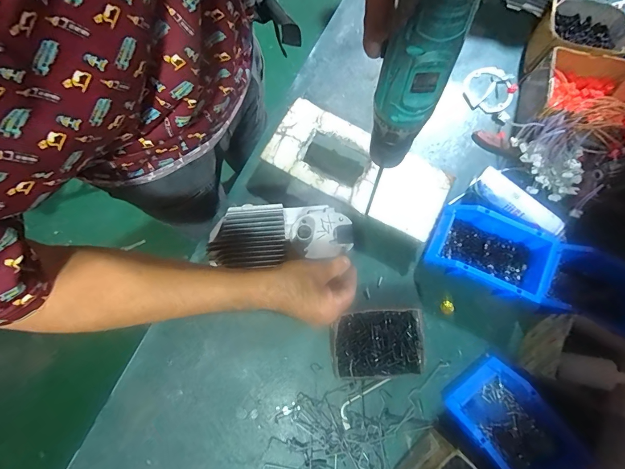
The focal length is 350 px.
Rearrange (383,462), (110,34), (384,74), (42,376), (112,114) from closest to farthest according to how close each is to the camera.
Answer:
(110,34), (112,114), (384,74), (383,462), (42,376)

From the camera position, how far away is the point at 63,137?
0.728ft

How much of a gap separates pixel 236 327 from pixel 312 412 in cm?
19.4

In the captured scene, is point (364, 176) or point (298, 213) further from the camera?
point (364, 176)

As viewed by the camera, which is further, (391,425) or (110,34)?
(391,425)

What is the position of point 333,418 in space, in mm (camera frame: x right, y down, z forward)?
(34, 306, 576)

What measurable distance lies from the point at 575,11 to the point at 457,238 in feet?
1.699

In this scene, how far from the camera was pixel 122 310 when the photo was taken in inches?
13.29

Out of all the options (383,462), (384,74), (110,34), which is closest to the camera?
(110,34)

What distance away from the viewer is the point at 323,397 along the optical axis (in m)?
0.586

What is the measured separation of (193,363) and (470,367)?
0.480m

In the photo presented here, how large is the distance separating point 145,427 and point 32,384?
1100 millimetres

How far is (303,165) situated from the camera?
61.8 centimetres

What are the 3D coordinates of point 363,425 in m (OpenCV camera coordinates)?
(0.084, 0.316, 0.573)

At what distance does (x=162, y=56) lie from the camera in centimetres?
27.0

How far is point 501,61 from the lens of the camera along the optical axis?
2.423ft

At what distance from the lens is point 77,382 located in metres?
1.358

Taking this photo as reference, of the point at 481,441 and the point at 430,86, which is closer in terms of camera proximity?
the point at 430,86

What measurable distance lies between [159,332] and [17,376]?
117.0 cm

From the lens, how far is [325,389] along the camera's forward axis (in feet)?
1.933

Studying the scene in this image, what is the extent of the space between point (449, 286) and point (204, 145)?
481 mm

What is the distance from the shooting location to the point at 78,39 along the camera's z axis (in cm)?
19.3

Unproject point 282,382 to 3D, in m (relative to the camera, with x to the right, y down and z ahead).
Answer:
(-0.052, 0.255, 0.596)
